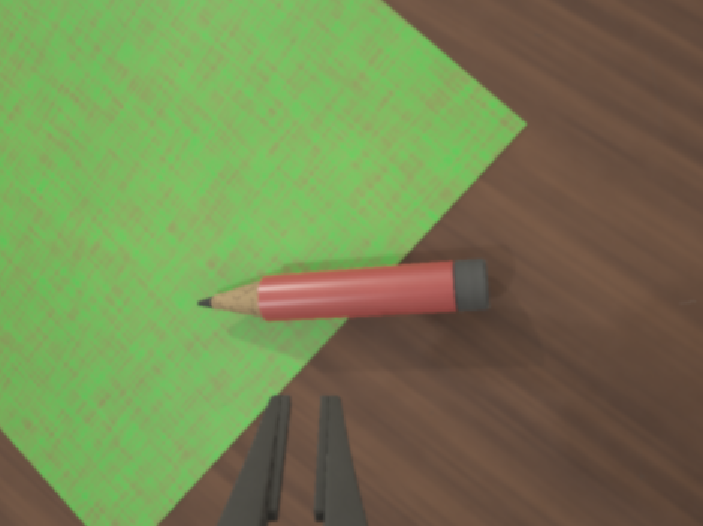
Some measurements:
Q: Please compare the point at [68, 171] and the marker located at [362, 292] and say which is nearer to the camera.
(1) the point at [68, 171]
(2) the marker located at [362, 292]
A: (2) the marker located at [362, 292]
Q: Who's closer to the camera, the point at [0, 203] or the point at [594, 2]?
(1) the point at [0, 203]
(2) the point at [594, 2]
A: (2) the point at [594, 2]
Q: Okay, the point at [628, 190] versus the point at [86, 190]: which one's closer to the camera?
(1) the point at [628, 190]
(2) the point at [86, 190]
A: (1) the point at [628, 190]
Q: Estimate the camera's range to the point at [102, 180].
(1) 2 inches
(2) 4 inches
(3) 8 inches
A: (3) 8 inches
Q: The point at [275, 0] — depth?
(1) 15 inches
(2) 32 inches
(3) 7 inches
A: (3) 7 inches
